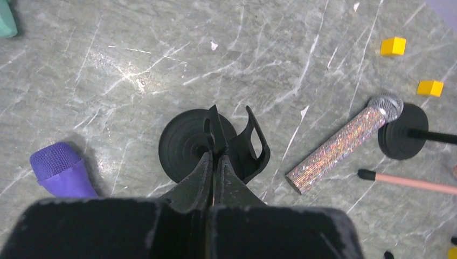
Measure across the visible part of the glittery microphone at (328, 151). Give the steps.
Real span ~ 22.5 cm
Opposite edges: (290, 183), (397, 97)
Apparent span = sqrt((397 - 290)**2 + (183 - 97)**2) = 137 px
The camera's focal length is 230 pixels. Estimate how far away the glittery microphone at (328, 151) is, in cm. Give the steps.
Distance = focal length * real span / apparent span = 230 * 22.5 / 137 = 37.8 cm
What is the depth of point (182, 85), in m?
0.323
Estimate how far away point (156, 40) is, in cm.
30.6
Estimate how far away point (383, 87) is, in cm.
42.0
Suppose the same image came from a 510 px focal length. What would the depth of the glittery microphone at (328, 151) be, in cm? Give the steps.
Distance = focal length * real span / apparent span = 510 * 22.5 / 137 = 83.8 cm
